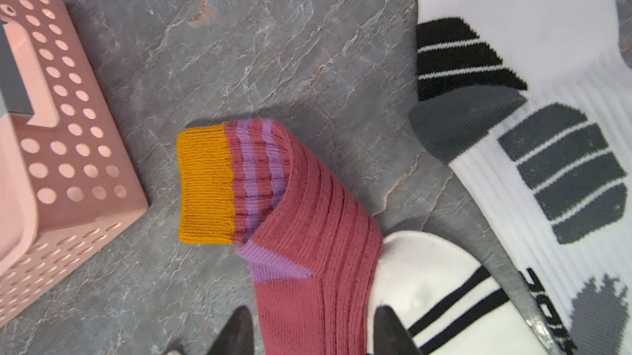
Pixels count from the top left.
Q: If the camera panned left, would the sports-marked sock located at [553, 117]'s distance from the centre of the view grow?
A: yes
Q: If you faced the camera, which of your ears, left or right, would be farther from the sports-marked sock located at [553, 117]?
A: right
